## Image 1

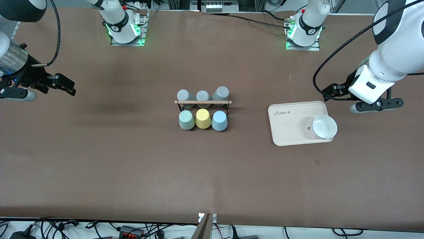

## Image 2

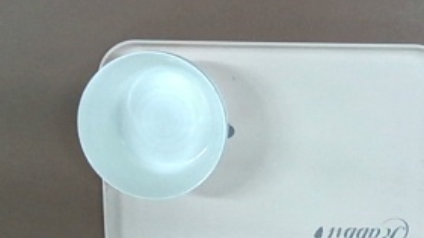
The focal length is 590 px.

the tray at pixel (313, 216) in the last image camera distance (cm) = 53.3
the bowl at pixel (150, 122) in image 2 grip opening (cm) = 12.0
